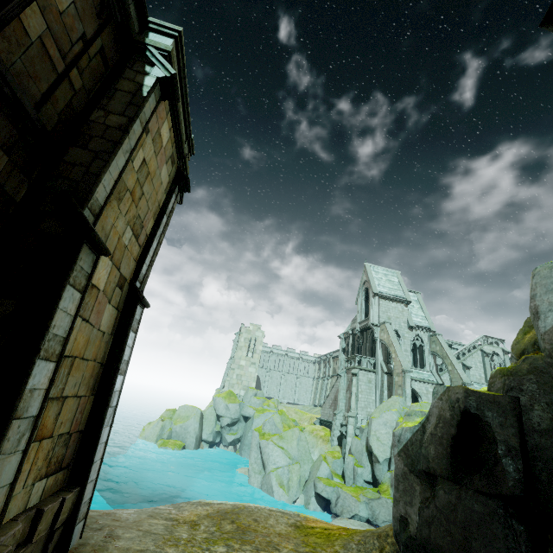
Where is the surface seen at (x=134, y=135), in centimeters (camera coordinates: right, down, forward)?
(-322, -320, 627)

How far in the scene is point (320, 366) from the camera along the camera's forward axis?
63719 mm

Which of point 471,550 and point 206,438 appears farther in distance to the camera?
point 206,438

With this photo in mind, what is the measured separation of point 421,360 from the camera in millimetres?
36625

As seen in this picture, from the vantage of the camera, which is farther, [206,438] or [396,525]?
[206,438]

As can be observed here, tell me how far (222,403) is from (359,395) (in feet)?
80.2

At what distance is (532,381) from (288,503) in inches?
1049

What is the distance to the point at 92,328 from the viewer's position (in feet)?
20.9

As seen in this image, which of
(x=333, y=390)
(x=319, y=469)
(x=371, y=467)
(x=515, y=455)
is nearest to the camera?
(x=515, y=455)

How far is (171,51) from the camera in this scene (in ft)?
23.0

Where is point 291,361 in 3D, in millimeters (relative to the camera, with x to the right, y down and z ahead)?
(3667, 20643, 67062)

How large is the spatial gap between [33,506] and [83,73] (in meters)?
8.65

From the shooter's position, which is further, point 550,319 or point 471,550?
point 550,319

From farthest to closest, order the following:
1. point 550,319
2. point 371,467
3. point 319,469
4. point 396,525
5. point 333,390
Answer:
point 333,390, point 319,469, point 371,467, point 396,525, point 550,319

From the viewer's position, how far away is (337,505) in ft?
74.6

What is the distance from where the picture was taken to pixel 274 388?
209 feet

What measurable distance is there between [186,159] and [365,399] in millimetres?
31032

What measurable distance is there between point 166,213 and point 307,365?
63530 mm

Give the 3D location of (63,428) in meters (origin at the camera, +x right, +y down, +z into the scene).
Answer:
(-4.45, 3.17, 5.78)

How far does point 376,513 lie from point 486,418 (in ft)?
62.4

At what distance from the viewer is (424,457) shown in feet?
26.3

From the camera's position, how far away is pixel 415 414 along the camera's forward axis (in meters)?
9.93

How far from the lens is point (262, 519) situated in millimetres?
9609
